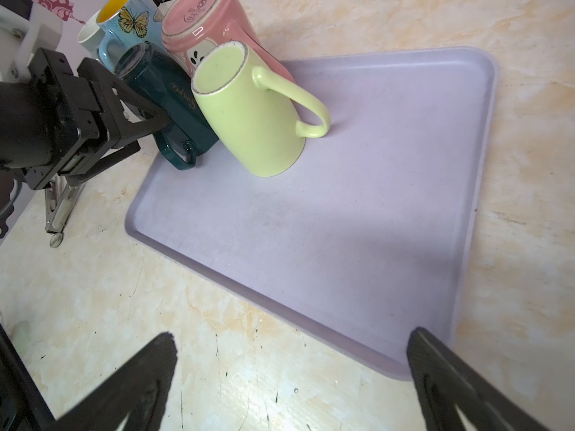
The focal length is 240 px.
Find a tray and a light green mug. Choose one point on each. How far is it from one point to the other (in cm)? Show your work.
Tray: pixel (337, 241), depth: about 21.8 cm
Light green mug: pixel (242, 94), depth: about 19.4 cm
Offset across the image: about 13.9 cm
Depth offset = 21.8 - 19.4 = 2.4 cm
Total distance = sqrt(offset across the image^2 + depth offset^2) = sqrt(13.9^2 + 2.4^2) = 14.1 cm
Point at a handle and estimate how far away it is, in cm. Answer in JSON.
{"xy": [268, 81], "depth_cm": 19.4}
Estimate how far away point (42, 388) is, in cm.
29.2
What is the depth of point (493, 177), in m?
0.191
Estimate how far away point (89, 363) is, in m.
0.279
